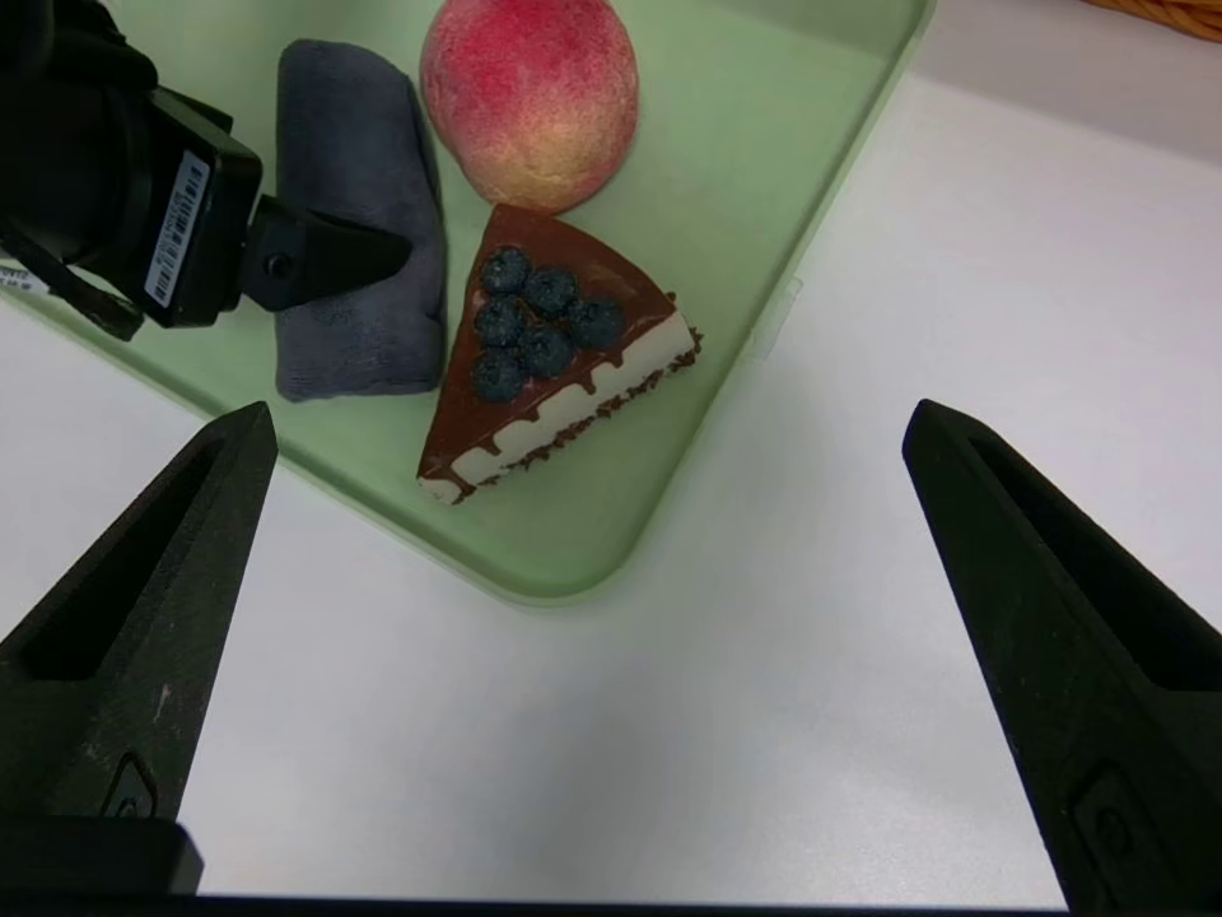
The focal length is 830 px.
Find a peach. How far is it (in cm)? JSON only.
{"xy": [528, 71], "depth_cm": 24.0}
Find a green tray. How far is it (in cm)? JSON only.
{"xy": [766, 71], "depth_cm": 29.4}
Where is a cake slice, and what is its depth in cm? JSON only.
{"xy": [574, 333], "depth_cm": 23.8}
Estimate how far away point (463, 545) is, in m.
0.283
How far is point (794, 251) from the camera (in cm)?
27.5
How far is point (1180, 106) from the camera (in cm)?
26.2
